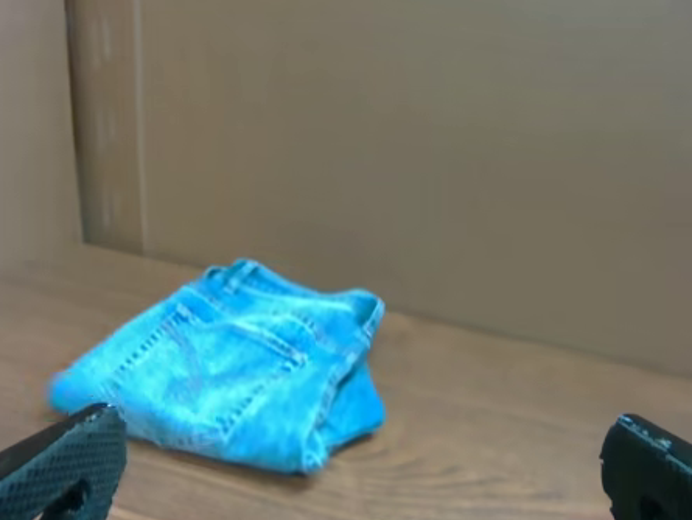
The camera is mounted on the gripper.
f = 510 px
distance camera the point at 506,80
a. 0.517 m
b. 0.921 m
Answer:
a. 0.517 m
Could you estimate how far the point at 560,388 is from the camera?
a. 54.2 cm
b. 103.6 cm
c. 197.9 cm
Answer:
a. 54.2 cm
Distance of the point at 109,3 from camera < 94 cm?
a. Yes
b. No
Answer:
a. Yes
